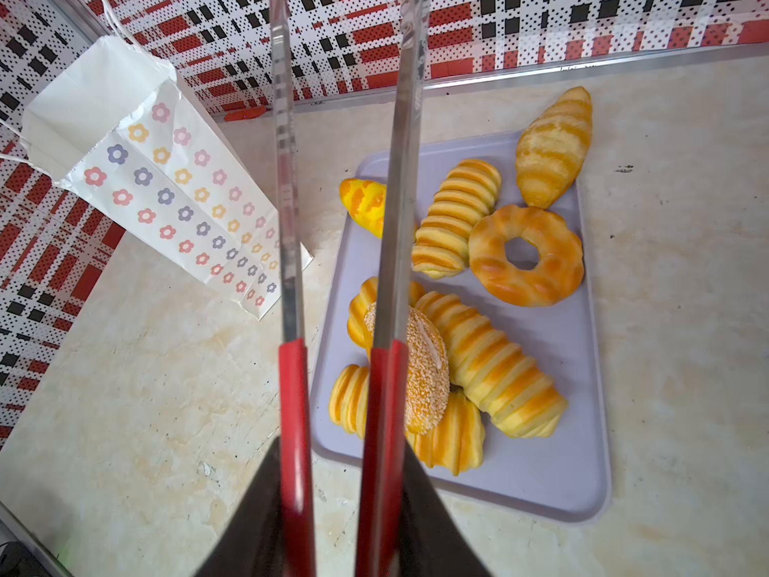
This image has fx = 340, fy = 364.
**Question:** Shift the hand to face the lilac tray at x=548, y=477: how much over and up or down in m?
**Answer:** Right: 0.17 meters and down: 0.18 meters.

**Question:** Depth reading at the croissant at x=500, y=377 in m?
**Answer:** 0.28 meters.

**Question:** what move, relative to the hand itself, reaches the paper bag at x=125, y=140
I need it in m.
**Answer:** Left: 0.16 meters, up: 0.05 meters and forward: 0.22 meters.

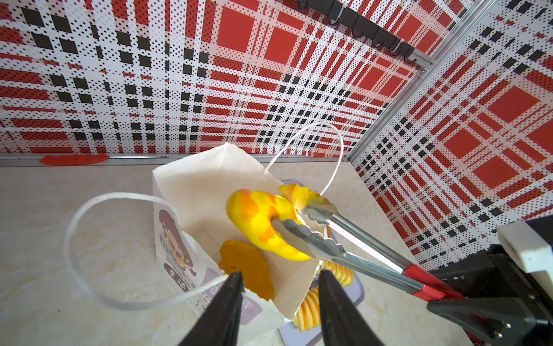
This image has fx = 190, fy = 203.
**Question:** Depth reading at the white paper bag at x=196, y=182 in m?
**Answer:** 0.31 meters.

